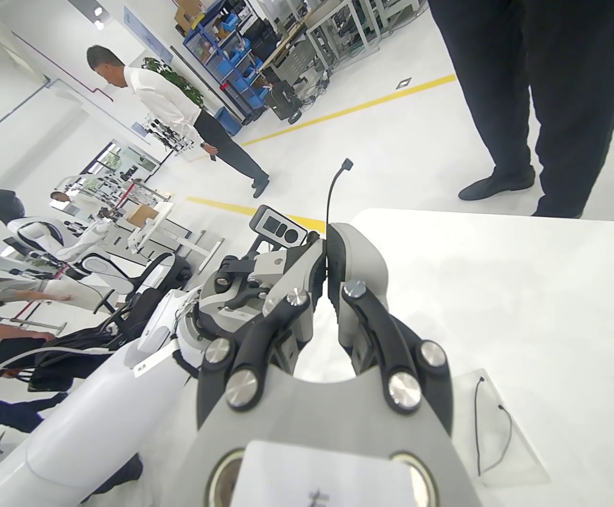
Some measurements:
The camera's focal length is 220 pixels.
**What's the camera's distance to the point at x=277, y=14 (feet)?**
10.3 ft

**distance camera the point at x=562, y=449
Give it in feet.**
0.7 ft

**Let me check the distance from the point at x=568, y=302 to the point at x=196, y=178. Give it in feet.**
19.6 ft

